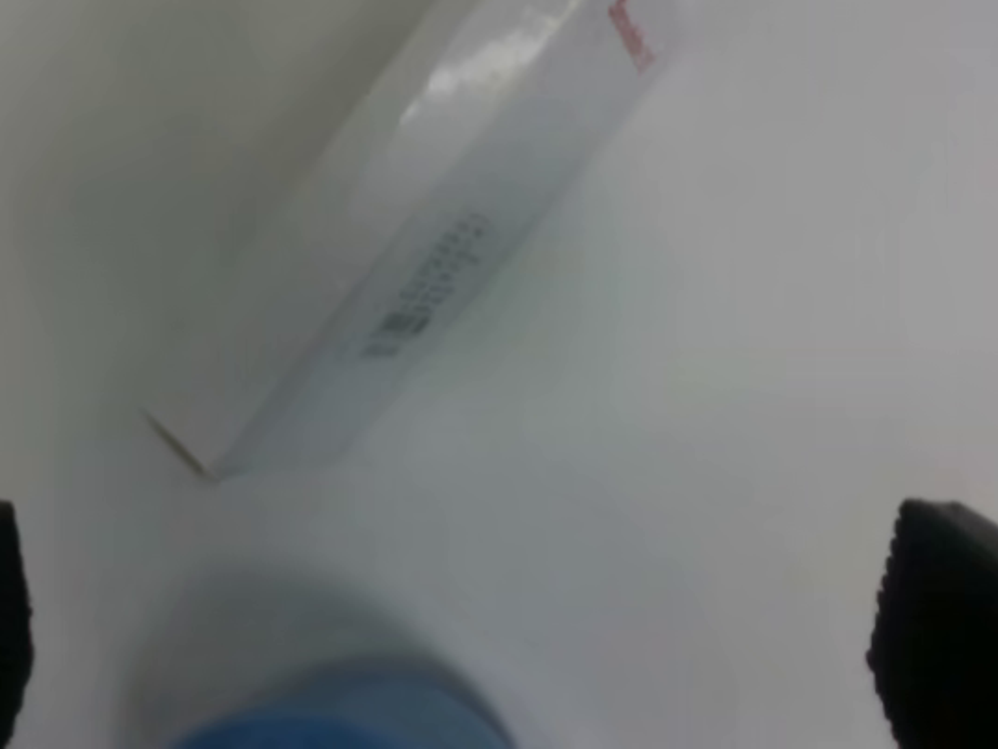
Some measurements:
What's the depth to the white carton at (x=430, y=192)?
Approx. 0.228 m.
